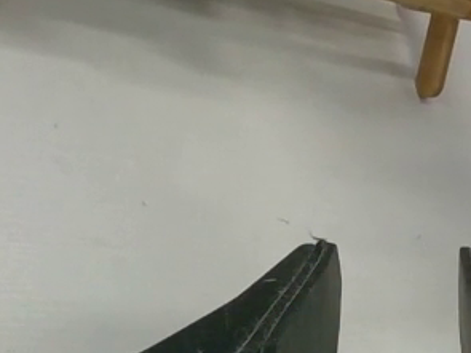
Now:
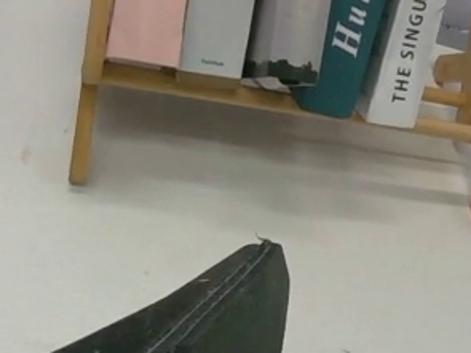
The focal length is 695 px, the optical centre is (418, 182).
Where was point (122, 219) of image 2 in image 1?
[22, 64]
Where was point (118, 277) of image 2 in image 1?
[20, 129]
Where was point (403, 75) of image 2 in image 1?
out of view
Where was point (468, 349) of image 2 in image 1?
[409, 226]
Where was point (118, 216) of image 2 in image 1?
[18, 60]
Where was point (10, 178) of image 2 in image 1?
out of view
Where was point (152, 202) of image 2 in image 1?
[58, 47]
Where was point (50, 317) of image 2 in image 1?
out of view
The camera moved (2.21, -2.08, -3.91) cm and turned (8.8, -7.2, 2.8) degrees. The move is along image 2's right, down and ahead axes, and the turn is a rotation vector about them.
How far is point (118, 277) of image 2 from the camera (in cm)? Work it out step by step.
Match in image 1: (20, 129)
Lens distortion: small
With the camera's turn undone = (20, 129) rotated by (-8.8, 7.2, -2.8) degrees = (129, 252)
Parallax in y = 252 - 277 = -25 px
Pixels from centre = 252 - 182 = 70 px
Depth = (focal length · move down - pixels from centre · move ahead) / parallax = (695 · (-2.08) - 70 · (-3.91)) / (-25) = (-1445.6 - (-273.7)) / (-25) = -1171.9 / (-25) = 46.9 cm
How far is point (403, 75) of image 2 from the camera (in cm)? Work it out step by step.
Match in image 1: out of view, so can't triangulate
Estimated depth ≈ 49.7 cm
